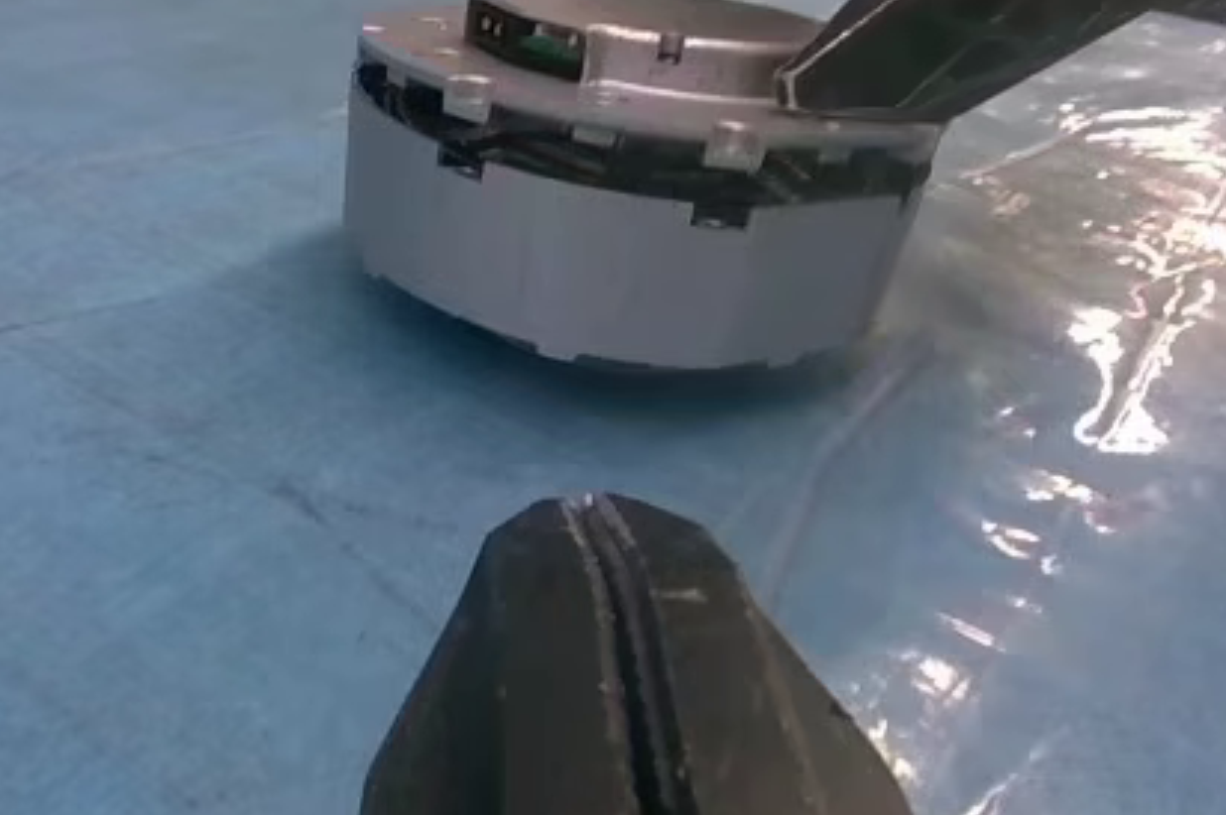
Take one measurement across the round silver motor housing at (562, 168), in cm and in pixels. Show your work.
Physical span ≈ 8.4 cm
Opposite edges: (348, 144), (916, 208)
Apparent span = √((916 - 348)² + (208 - 144)²) = 572 px
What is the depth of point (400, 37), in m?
0.172
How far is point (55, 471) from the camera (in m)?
0.146
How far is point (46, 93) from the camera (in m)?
0.259
